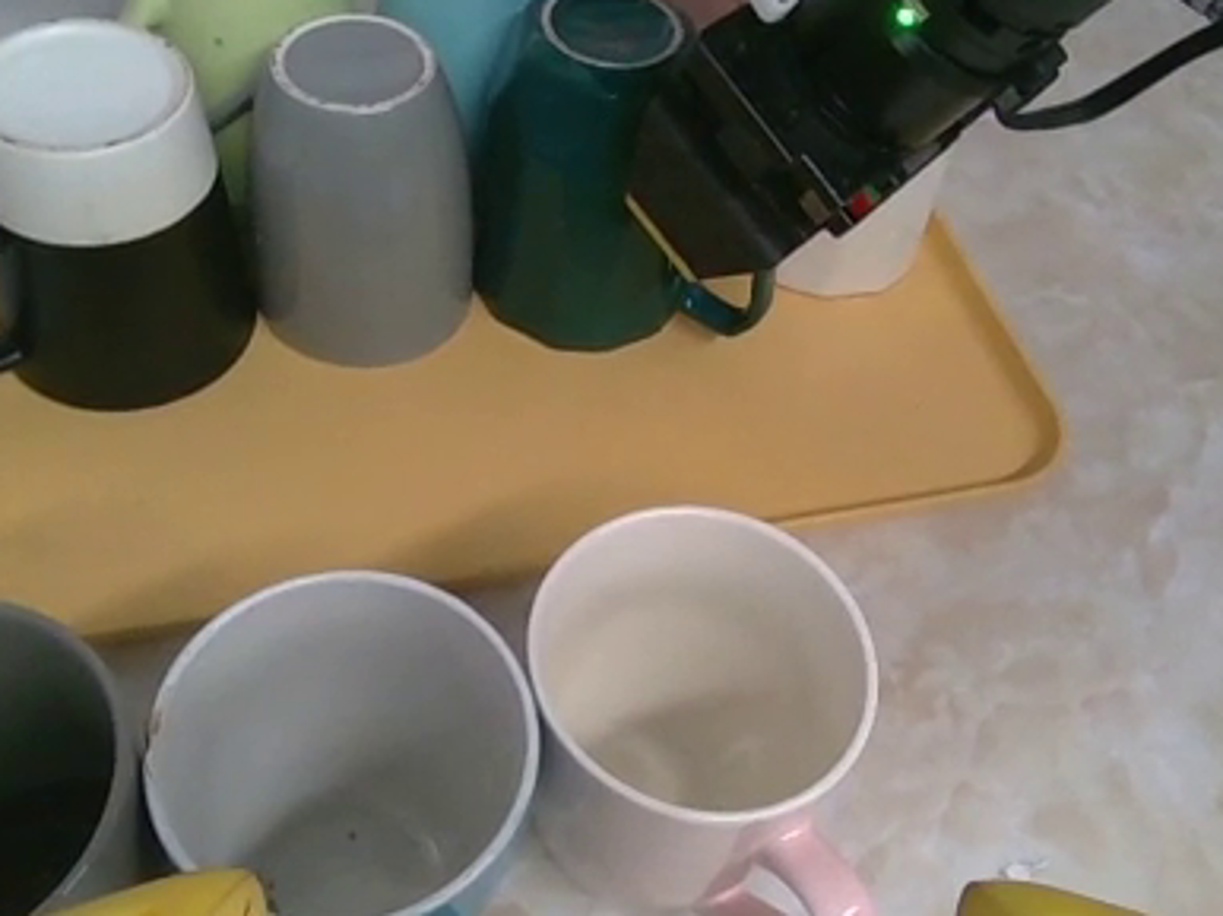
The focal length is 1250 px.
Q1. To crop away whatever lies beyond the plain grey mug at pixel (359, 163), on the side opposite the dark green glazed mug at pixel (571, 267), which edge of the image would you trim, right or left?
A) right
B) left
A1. B

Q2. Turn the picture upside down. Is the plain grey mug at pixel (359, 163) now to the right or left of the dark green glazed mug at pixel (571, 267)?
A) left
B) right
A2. B

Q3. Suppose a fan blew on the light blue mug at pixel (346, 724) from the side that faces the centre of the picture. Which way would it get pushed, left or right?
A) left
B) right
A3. A

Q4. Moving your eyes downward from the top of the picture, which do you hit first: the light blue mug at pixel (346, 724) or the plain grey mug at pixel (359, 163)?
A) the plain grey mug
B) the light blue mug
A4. A

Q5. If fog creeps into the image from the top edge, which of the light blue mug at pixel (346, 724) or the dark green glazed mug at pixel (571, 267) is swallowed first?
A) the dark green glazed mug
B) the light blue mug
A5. A

